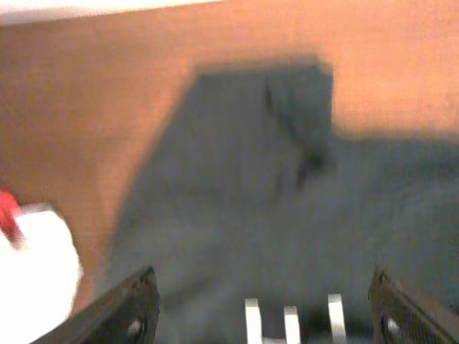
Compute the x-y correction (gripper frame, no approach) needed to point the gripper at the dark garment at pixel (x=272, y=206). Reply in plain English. The in-plane displacement from the gripper axis to the dark garment at pixel (x=272, y=206) amounts to 0.005 metres to the right and 0.084 metres down.
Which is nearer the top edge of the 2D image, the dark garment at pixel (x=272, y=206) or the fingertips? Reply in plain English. The dark garment at pixel (x=272, y=206) is closer to the top edge than the fingertips.
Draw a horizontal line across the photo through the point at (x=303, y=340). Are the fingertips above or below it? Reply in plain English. The fingertips appear above the point at (x=303, y=340) in the photo.
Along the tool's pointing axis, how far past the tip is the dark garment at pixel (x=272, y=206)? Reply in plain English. The fingertips would draw level with the dark garment at pixel (x=272, y=206) after a forward move of 0.176 metres.
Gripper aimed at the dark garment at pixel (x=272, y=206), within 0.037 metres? no
